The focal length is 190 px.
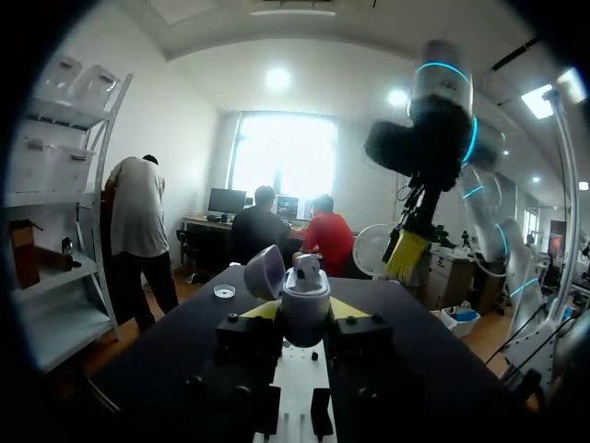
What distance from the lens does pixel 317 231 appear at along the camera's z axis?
185.1cm

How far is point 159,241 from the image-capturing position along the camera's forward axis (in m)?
0.867

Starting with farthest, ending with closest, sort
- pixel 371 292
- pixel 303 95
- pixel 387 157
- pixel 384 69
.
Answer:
pixel 303 95, pixel 384 69, pixel 371 292, pixel 387 157

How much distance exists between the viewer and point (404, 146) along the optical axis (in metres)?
0.180

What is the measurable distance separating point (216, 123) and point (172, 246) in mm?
2036

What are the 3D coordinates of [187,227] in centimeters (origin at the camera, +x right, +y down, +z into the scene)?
(-158.9, 2.1, 231.9)

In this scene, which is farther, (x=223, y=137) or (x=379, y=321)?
(x=223, y=137)

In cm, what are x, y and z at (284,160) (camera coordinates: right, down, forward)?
(-29.8, -101.2, 286.2)

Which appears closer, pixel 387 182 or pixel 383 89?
pixel 383 89

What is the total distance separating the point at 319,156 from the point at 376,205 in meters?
1.155

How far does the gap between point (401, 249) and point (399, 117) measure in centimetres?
301.0

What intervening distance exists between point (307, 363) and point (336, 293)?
1.109 feet

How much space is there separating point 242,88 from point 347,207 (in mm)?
2316

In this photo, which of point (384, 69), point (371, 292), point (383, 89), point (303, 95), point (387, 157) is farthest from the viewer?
point (303, 95)

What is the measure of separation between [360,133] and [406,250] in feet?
10.171

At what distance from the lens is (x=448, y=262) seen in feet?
4.574

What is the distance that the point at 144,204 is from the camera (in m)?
0.759

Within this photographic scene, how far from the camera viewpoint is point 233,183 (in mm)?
2931

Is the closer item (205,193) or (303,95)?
(303,95)

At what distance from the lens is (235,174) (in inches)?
114.89

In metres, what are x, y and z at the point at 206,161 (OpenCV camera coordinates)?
(-1.498, -0.990, 2.626)

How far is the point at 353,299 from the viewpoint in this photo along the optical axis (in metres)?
0.543

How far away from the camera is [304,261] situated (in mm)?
101
